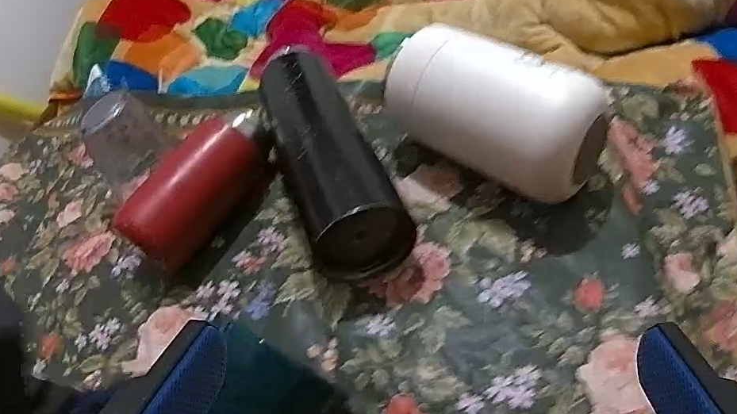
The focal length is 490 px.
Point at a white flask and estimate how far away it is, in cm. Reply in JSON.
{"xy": [511, 115], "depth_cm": 27.0}
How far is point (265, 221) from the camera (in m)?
0.327
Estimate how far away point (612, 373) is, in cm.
22.9
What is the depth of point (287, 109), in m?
0.319
